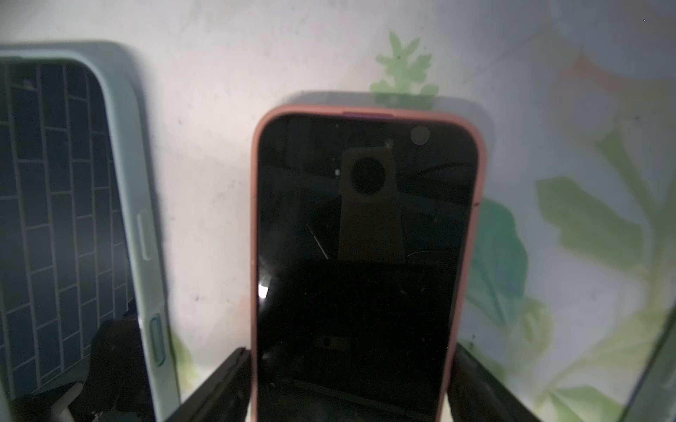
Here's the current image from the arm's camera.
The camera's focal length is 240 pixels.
**what is distance of the spot at [467, 402] to the camera
In mm, please. Roughly is fine.**
76 millimetres.

**dist the spot at [409, 199] to the spot at [467, 402] in mm? Roughly is fine.**
63 millimetres.

**How far off is the spot at [409, 199] from whoever took this picture in mm? Roughly is fine.**
75 millimetres.

**Please determine how far apart the spot at [205, 180] and the spot at [606, 190] are. In mm, please. Roughly is fine.**
143 millimetres.

